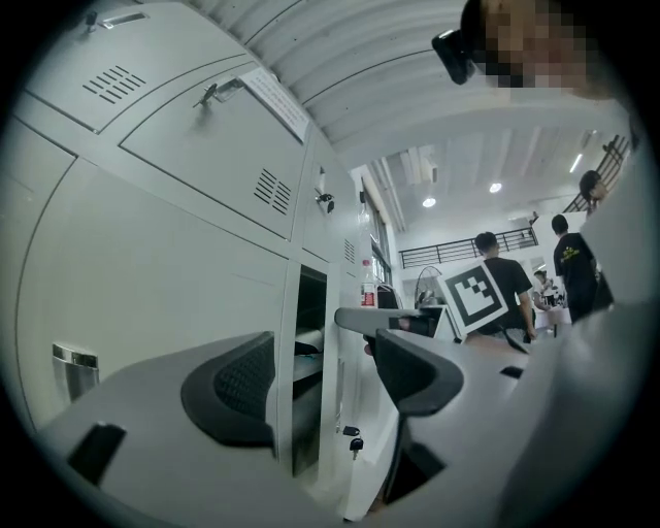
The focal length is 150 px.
closer to viewer pixel x=364, y=222 vs pixel x=372, y=219	pixel x=364, y=222
pixel x=392, y=206 distance to camera (m)	5.3
viewer distance to pixel x=405, y=201 (m)	5.2
closer to camera (pixel x=251, y=349 vs pixel x=451, y=166)	pixel x=251, y=349
dist pixel x=405, y=201 to pixel x=372, y=219 (m)	1.8
